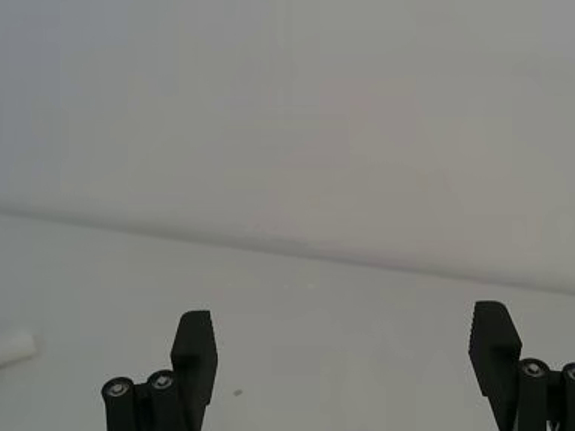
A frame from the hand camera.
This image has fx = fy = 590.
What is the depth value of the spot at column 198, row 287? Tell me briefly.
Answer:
45.2 cm or so.
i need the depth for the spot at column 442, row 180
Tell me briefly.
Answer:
It's about 43.4 cm away.
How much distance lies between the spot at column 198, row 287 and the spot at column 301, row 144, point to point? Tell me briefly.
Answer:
Looks like 13.3 cm.
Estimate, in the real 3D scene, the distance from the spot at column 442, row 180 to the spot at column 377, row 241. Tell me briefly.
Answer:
Estimated: 7.2 cm.
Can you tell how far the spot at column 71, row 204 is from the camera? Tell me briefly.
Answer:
Its depth is about 53.8 cm.
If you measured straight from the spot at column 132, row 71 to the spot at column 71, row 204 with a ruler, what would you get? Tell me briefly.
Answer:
That's roughly 14.4 cm.
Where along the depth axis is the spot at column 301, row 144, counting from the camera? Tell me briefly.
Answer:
45.2 cm.
